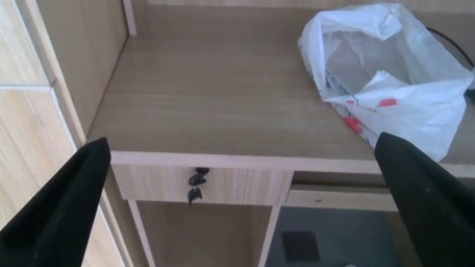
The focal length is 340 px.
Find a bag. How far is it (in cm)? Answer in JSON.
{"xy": [391, 78], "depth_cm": 47.3}
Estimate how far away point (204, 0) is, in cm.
78.4
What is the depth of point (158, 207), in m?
0.876
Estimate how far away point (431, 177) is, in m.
0.101
